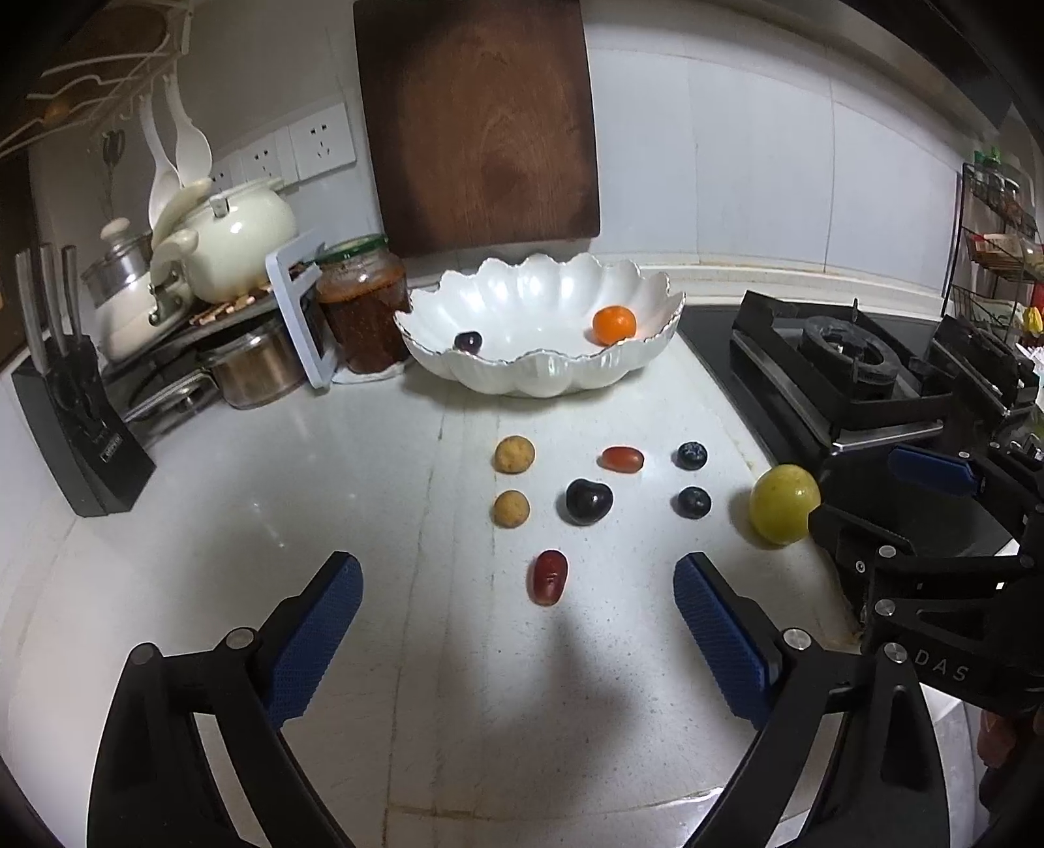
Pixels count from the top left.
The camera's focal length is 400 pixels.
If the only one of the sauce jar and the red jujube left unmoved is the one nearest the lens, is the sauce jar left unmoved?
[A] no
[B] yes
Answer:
A
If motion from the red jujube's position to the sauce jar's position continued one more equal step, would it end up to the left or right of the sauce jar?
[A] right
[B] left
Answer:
B
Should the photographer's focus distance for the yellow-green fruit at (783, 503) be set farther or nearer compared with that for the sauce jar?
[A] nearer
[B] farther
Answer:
A
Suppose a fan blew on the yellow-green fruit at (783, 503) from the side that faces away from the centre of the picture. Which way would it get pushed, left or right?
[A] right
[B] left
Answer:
B
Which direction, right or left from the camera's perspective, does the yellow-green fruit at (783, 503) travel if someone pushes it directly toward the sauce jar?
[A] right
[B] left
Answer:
B
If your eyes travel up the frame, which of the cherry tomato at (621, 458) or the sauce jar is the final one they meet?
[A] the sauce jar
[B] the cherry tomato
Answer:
A
